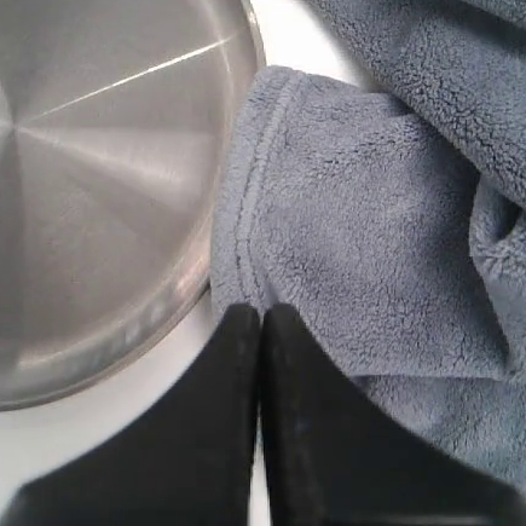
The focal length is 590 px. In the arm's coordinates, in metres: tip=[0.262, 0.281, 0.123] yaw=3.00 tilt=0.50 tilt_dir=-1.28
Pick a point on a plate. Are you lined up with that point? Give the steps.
Plate: at (38, 163)
Where the gripper would land: (320, 321)
Gap right in the image: about -0.135 m
Gap up in the image: about 0.070 m
Image right, in the arm's axes = (cos(yaw), sin(yaw)) = (cos(3.00), sin(3.00)) = (-0.990, 0.141)
Image up, in the arm's axes = (-sin(yaw), cos(yaw)) = (-0.141, -0.990)
Move = gap right * image right + gap up * image up = -0.135 * (-0.990, 0.141) + 0.070 * (-0.141, -0.990) = (0.124, -0.088) m
Goal = tip + move = (0.262, 0.281) + (0.124, -0.088) = (0.386, 0.193) m
Distance to move = sqrt(0.124^2 + (-0.088)^2) = 0.152 m
Lined up (within 0.02 m)? 0.152 >= 0.02, so no
